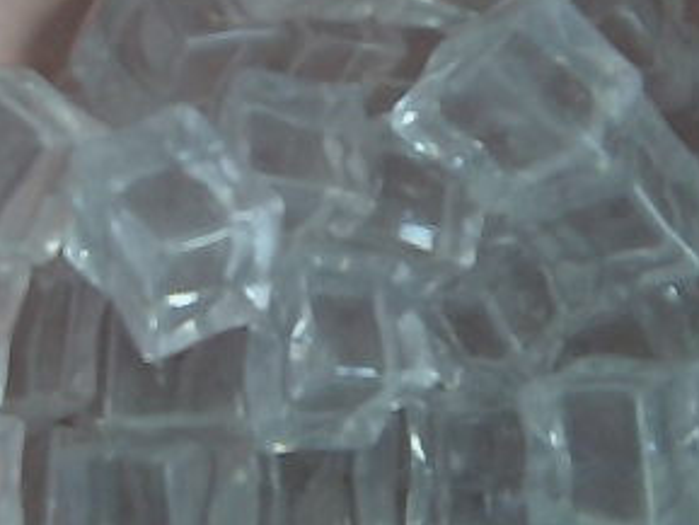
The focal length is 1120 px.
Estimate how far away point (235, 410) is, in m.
0.164
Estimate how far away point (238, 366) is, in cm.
16.4
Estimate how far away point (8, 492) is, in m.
0.156
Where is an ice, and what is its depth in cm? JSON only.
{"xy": [175, 233], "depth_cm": 15.4}
